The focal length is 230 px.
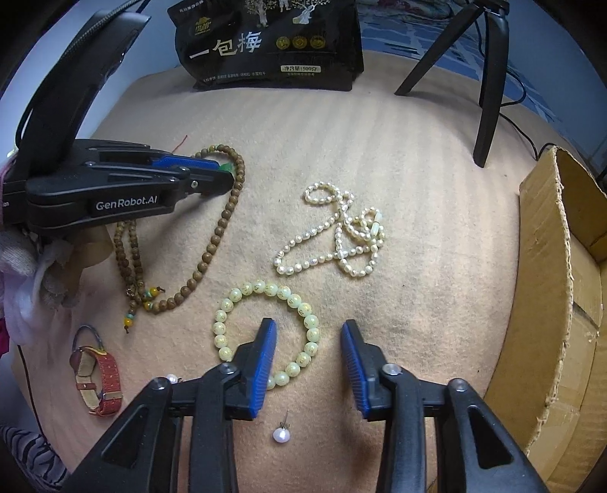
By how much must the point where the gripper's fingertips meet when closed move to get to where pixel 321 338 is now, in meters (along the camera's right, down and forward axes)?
(0.007, 0.003, -0.009)

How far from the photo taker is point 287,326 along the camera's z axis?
0.124m

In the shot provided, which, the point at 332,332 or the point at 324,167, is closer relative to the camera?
the point at 332,332

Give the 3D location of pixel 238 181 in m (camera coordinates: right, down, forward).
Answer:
(-0.050, -0.061, 0.161)

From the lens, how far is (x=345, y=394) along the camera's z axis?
0.352ft

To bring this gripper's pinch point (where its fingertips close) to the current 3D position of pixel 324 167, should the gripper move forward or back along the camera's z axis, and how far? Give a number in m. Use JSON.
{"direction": "forward", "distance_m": 0.031}

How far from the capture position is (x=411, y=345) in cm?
11.2

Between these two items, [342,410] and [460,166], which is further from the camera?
[460,166]

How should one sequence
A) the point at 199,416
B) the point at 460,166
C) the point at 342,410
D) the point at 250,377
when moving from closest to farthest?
the point at 199,416, the point at 250,377, the point at 342,410, the point at 460,166

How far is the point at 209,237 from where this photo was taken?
0.150 meters

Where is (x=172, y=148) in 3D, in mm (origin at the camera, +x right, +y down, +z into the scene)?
(-140, -122, 196)

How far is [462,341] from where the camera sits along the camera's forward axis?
0.107 m

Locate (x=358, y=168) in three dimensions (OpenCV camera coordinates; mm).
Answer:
(39, -68, 156)

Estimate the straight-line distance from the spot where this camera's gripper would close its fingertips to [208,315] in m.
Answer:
0.060

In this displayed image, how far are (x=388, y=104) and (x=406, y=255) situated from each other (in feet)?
0.551

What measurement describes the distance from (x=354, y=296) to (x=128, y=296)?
16.7 cm

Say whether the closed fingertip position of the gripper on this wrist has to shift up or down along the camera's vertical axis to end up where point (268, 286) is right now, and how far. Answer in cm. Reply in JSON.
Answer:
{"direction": "up", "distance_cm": 2.4}

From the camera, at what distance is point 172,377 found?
0.116 m

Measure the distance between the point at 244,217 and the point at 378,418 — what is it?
0.452ft

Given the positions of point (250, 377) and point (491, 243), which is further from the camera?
point (491, 243)

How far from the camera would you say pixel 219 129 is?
19.4 cm

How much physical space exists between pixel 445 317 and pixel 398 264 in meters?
0.043

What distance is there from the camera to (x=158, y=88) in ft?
0.921

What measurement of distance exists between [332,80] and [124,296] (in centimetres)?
28.5

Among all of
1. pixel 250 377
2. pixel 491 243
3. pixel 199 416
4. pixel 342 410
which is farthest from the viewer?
pixel 491 243

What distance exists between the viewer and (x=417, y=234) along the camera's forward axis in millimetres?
134

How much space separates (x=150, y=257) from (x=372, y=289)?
0.527 feet
